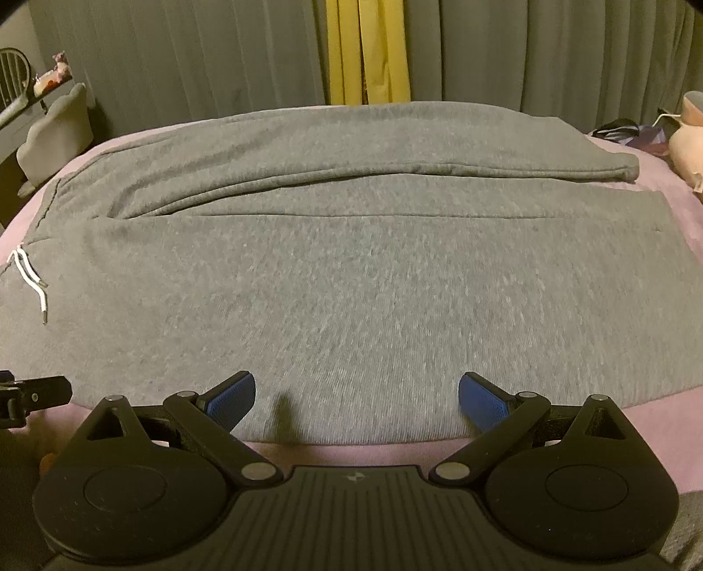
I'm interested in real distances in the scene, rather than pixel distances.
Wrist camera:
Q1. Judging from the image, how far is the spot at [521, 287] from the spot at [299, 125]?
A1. approx 34.1 cm

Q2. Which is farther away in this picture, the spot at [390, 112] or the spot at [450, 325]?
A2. The spot at [390, 112] lies farther out.

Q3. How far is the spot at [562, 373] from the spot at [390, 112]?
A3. Close to 40.5 cm.

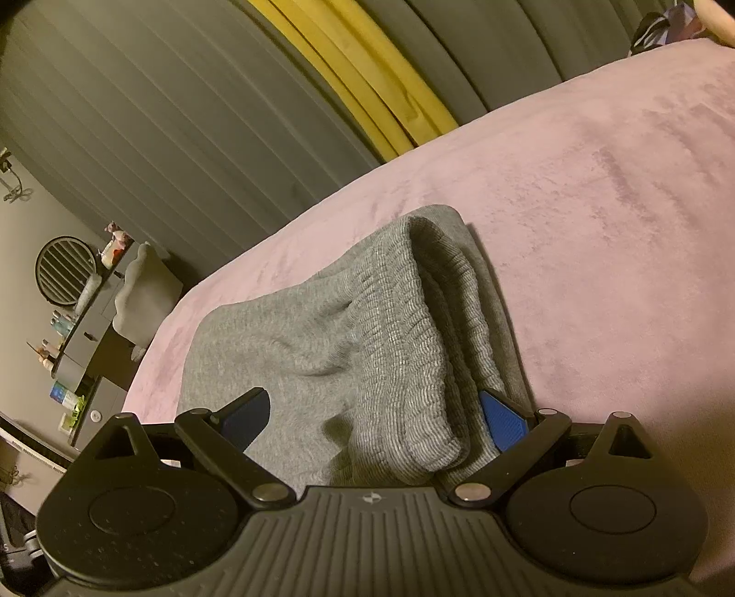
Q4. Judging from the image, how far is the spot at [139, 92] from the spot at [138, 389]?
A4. approx 118.5 cm

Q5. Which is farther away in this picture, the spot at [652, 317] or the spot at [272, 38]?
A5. The spot at [272, 38] lies farther out.

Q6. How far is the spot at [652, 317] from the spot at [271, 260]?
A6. Close to 50.5 cm.

